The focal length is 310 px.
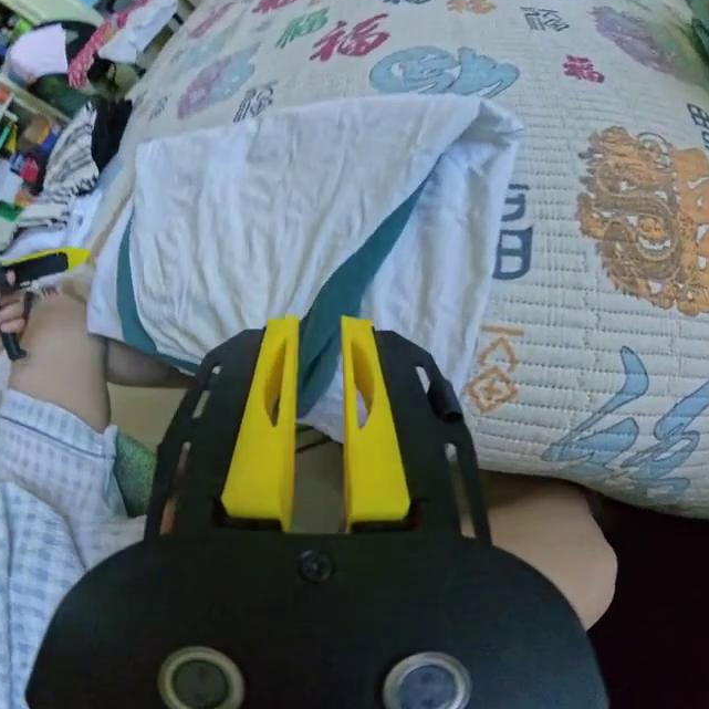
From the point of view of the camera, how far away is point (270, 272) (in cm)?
24.2

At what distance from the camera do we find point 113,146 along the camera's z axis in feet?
1.418

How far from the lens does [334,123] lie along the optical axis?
8.25 inches

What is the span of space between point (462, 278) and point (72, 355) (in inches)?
19.80

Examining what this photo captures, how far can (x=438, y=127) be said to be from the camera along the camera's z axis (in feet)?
0.575

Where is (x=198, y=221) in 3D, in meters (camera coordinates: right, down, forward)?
(-0.161, -0.137, 0.278)

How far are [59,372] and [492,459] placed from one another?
507 millimetres

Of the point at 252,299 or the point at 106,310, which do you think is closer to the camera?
the point at 252,299

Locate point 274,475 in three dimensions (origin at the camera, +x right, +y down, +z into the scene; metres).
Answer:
(-0.018, 0.027, 0.066)

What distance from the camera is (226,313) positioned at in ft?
0.845

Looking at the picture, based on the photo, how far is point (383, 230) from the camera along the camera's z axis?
0.202 metres

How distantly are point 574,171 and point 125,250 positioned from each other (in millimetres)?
504

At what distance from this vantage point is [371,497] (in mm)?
64

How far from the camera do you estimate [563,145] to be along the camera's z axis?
180mm

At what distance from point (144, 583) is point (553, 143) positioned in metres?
0.318

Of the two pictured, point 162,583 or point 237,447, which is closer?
point 162,583

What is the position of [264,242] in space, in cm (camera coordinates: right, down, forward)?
(-7.6, -9.5, 24.6)

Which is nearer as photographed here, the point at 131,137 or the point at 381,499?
the point at 381,499

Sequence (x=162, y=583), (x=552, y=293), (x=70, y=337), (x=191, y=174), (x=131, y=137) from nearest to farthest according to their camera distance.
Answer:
(x=162, y=583), (x=552, y=293), (x=191, y=174), (x=70, y=337), (x=131, y=137)

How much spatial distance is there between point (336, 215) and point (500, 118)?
0.143 m

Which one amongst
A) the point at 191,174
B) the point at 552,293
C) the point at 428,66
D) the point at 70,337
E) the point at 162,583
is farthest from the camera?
the point at 70,337

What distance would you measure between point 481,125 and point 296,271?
7.11 inches

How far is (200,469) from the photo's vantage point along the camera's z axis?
6.4 centimetres
